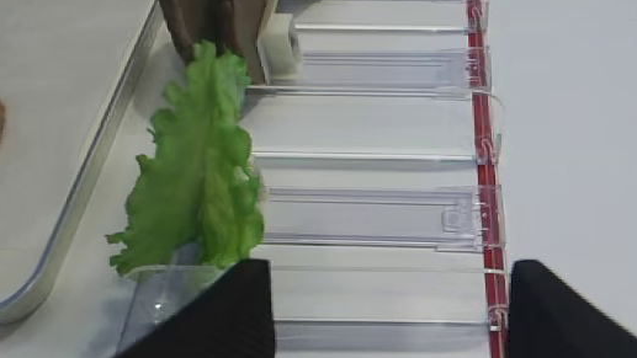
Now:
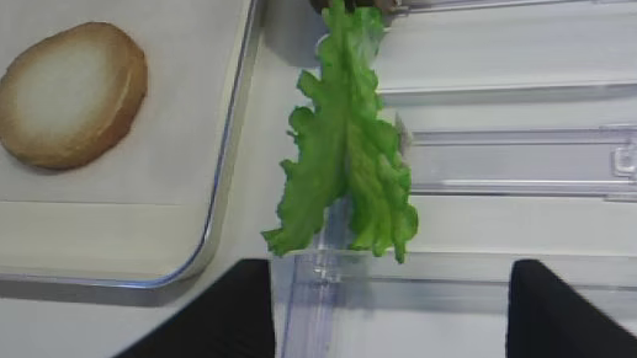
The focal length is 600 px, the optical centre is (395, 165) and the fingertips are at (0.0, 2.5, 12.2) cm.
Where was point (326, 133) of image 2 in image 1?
[185, 140]
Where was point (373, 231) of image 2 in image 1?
[220, 254]
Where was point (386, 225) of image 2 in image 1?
[232, 239]
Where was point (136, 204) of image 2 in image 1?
out of view
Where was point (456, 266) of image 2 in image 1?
[302, 307]
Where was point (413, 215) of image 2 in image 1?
[258, 226]
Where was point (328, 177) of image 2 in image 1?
[181, 196]
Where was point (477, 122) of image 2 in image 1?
[330, 183]
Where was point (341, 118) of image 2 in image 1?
[201, 144]
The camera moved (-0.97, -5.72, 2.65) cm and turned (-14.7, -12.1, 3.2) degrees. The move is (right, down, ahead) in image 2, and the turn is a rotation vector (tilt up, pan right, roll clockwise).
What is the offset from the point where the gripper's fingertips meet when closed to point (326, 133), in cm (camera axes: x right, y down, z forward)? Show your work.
In image 1: (185, 140)
Lens distortion: small
Without the rotation = (185, 140) rotated by (14.7, 12.1, -3.2) degrees = (309, -6)
Parallax in y = -6 - 133 = -139 px
Pixels from centre = -6 - 165 = -171 px
Depth = (focal length · move down - pixels from centre · move ahead) / parallax = (600 · (-5.72) - (-171) · 2.65) / (-139) = (-3432 - (-453.15)) / (-139) = -2978.85 / (-139) = 21.4 cm
Right of the camera = (x - centre x) · depth / focal length = (326 - 395) · 21.4 / 600 = -2.5 cm
Down from the camera = (y - centre y) · depth / focal length = (133 - 165) · 21.4 / 600 = -1.1 cm
Offset = (right, down, depth) - fingertips = (-2.5, -1.1, 21.4) - (0.0, 2.5, 12.2) = (-2.5, -3.6, 9.2) cm
Between the fingers? no
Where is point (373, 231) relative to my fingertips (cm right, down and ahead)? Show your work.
In image 1: (220, 254)
Lens distortion: small
Without the rotation = (220, 254) rotated by (14.7, 12.1, -3.2) degrees = (353, 104)
Parallax in y = 104 - 231 = -127 px
Pixels from centre = 104 - 165 = -61 px
Depth = (focal length · move down - pixels from centre · move ahead) / parallax = (600 · (-5.72) - (-61) · 2.65) / (-127) = (-3432 - (-161.65)) / (-127) = -3270.35 / (-127) = 25.8 cm
Right of the camera = (x - centre x) · depth / focal length = (373 - 395) · 25.8 / 600 = -0.9 cm
Down from the camera = (y - centre y) · depth / focal length = (231 - 165) · 25.8 / 600 = 2.8 cm
Offset = (right, down, depth) - fingertips = (-0.9, 2.8, 25.8) - (0.0, 2.5, 12.2) = (-0.9, 0.3, 13.6) cm
Between the fingers? no
